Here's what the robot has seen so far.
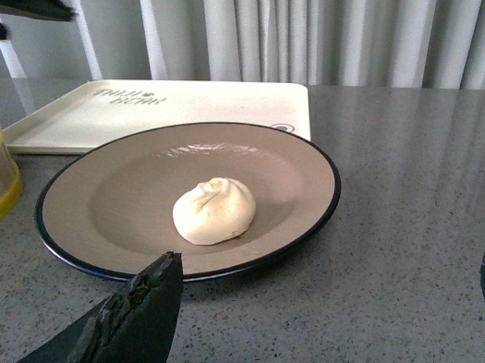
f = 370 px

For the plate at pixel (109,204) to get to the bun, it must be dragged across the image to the right.
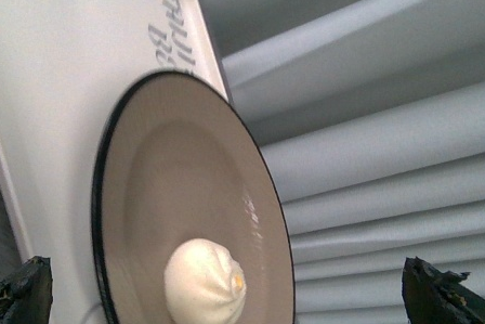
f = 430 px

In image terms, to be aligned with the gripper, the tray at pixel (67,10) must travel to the right.
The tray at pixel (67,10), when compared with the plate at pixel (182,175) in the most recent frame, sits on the left.
